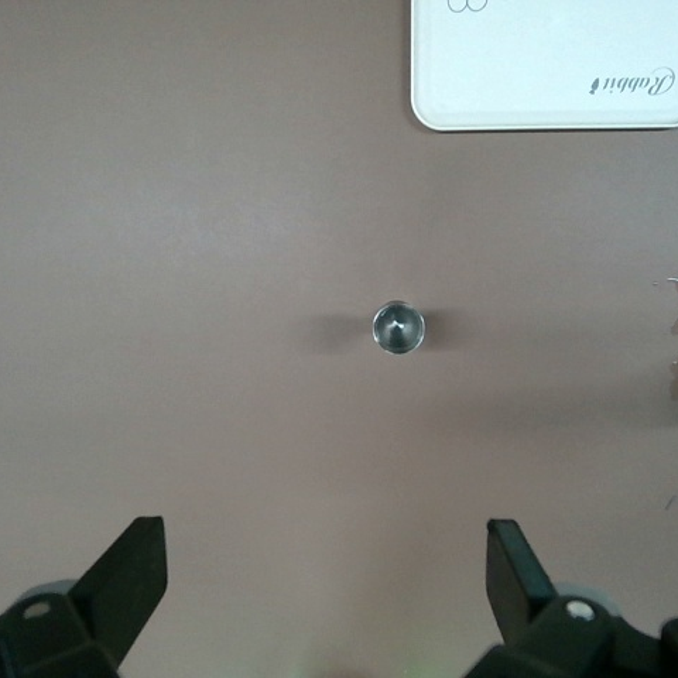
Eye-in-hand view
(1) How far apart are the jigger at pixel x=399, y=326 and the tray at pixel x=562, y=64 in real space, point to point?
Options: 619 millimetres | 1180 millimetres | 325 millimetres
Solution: 325 millimetres
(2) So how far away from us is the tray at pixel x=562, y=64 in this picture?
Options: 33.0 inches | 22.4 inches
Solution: 22.4 inches
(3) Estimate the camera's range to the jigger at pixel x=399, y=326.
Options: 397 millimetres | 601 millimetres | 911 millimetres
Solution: 601 millimetres
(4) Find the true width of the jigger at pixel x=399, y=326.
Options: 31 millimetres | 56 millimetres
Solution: 56 millimetres
